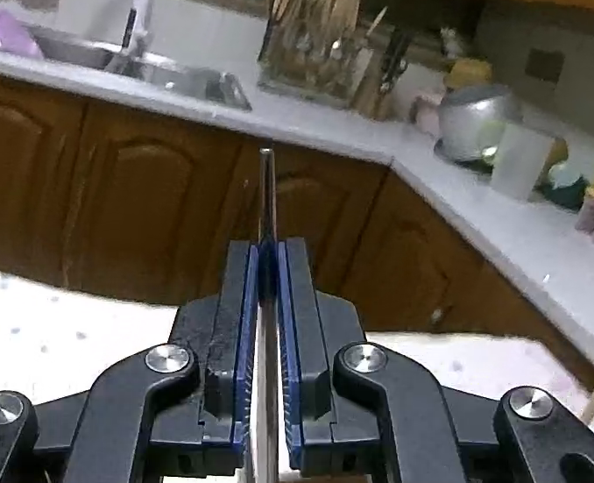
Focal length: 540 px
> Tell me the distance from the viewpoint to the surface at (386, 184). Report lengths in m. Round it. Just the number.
1.28
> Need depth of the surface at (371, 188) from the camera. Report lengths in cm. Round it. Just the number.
131
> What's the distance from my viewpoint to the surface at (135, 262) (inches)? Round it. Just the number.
50
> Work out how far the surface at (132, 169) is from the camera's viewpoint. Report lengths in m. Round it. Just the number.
1.17
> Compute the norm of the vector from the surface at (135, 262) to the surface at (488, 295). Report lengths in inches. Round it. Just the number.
32
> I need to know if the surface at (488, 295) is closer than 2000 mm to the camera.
yes
